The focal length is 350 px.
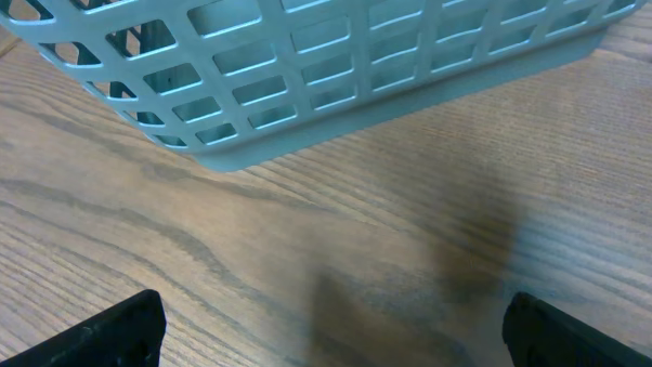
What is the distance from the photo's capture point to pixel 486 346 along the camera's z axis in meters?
0.17

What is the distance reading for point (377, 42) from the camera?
177 mm

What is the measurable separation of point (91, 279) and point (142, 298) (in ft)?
0.57

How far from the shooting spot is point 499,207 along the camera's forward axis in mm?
202

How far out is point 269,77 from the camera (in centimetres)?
16.7

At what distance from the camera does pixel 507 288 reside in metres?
0.18

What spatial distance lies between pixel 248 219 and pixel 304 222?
0.04 meters

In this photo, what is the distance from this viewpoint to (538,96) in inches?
9.31

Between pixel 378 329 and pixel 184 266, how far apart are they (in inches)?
4.85

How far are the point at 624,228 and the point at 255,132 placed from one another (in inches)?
8.25

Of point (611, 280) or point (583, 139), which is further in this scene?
point (583, 139)

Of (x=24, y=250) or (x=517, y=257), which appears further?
(x=24, y=250)

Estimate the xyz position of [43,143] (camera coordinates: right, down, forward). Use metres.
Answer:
(-0.239, -0.034, 0.299)

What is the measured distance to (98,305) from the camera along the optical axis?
8.45 inches

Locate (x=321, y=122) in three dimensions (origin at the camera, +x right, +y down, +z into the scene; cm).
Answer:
(-0.3, -3.8, 22.3)

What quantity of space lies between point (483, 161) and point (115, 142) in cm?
27.7

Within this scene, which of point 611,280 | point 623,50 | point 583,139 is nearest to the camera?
point 611,280

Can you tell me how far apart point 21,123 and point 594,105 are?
457 millimetres

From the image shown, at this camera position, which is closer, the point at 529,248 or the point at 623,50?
the point at 529,248

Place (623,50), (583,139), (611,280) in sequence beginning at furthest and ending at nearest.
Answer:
(623,50) → (583,139) → (611,280)

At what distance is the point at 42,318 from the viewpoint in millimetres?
217

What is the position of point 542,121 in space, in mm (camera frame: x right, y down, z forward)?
(141, -40, 226)

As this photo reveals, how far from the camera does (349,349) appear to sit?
0.18 m
